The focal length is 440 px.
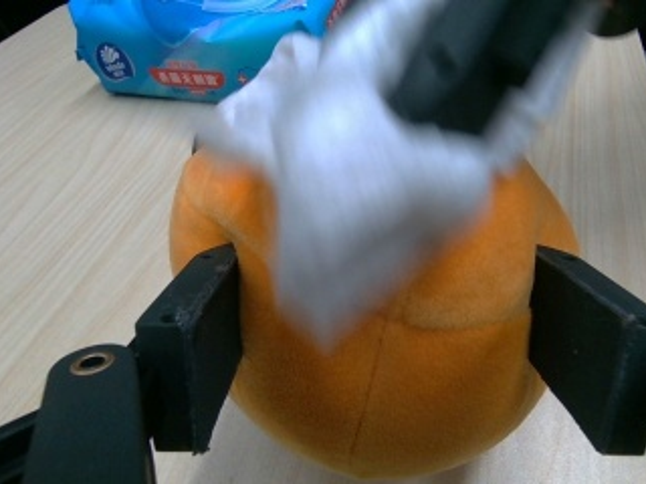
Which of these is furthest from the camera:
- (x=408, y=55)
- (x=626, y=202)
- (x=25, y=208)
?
(x=25, y=208)

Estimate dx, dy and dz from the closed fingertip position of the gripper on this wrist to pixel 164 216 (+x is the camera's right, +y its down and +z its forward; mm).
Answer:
(-105, -22, 141)

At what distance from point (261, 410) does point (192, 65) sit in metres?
0.269

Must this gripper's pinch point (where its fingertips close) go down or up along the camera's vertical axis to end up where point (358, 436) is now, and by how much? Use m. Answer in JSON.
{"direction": "down", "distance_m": 0.030}

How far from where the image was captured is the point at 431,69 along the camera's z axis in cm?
6.1

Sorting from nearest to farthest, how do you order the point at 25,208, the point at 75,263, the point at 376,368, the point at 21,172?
the point at 376,368 → the point at 75,263 → the point at 25,208 → the point at 21,172

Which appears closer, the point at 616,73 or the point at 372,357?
the point at 372,357

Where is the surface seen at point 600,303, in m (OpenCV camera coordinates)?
(0.046, 0.010, 0.070)

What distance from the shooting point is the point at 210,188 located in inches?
3.72

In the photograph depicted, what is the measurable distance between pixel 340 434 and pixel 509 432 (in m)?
0.038

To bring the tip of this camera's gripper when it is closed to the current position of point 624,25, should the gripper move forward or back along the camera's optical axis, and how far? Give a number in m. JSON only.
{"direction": "forward", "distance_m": 0.037}

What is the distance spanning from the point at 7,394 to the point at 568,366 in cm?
22.0

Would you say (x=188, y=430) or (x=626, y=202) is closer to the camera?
(x=188, y=430)

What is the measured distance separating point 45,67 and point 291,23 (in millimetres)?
288

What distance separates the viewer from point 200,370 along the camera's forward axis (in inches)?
2.78

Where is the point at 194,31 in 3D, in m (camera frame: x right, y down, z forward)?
(-0.082, -0.135, 0.283)

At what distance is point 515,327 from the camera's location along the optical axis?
8.4 centimetres

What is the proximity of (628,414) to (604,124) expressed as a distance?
24.1cm

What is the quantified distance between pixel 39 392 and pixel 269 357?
0.520 ft

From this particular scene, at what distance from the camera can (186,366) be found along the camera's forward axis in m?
0.067

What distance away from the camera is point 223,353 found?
8.0cm

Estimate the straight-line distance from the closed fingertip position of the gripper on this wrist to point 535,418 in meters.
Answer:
0.093

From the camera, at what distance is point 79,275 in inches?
9.23

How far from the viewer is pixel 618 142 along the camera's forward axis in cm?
24.1

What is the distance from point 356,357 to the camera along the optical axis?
82 mm

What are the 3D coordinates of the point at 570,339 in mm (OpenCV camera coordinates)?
(45, 18, 77)

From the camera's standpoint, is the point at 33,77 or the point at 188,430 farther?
the point at 33,77
